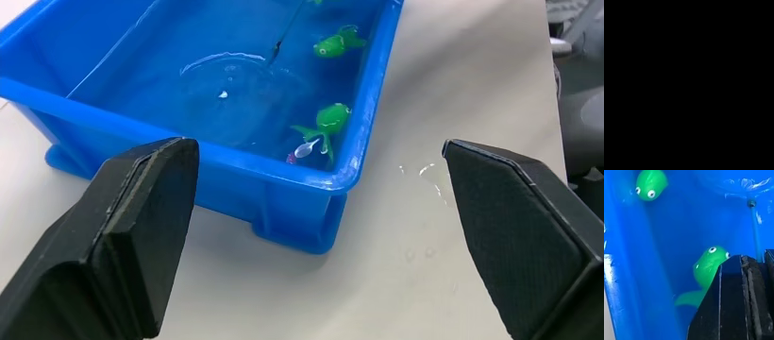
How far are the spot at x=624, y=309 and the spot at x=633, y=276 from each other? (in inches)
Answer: It's about 0.9 inches.
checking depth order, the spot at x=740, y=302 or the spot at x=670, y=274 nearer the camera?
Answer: The spot at x=740, y=302, I think.
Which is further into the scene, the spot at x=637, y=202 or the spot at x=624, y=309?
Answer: The spot at x=637, y=202 is farther.
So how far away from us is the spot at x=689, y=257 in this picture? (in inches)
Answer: 6.2 inches, roughly.
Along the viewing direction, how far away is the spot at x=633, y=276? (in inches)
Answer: The depth is 4.8 inches.
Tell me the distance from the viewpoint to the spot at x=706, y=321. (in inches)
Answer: The camera is 2.4 inches from the spot at x=706, y=321.
